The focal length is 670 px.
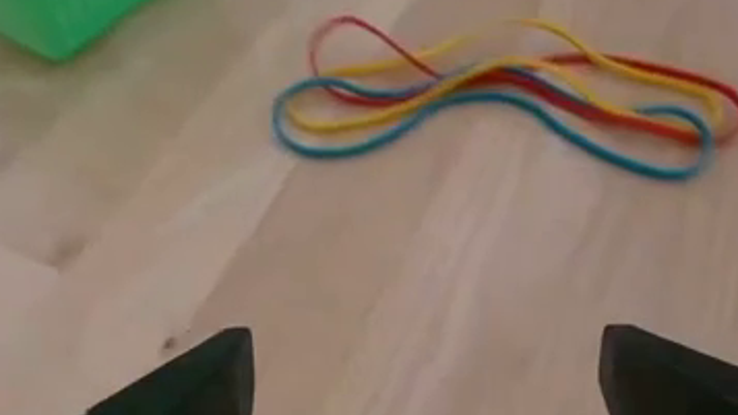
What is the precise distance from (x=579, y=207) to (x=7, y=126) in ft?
0.666

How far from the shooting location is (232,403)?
3.72 inches

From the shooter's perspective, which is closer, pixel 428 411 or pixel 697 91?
pixel 428 411

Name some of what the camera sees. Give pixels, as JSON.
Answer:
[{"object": "tangled bands", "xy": [511, 87]}]

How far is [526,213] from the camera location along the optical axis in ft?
0.695

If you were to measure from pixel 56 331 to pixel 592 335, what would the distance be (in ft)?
0.508

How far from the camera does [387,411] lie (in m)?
0.176

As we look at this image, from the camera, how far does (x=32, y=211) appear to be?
0.722 ft

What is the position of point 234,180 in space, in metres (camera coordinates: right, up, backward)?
(-0.045, 0.009, -0.224)

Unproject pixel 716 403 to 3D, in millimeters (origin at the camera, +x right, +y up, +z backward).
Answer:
(40, -23, -75)

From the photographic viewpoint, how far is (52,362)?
188 millimetres

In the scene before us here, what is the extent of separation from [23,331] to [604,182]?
0.185 m

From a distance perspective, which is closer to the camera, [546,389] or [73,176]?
[546,389]

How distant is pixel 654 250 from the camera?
202mm

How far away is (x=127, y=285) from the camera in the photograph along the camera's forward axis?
0.662 ft

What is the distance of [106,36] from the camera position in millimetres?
271

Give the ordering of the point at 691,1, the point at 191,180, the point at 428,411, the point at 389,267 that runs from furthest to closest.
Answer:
1. the point at 691,1
2. the point at 191,180
3. the point at 389,267
4. the point at 428,411

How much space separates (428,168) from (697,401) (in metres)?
0.151
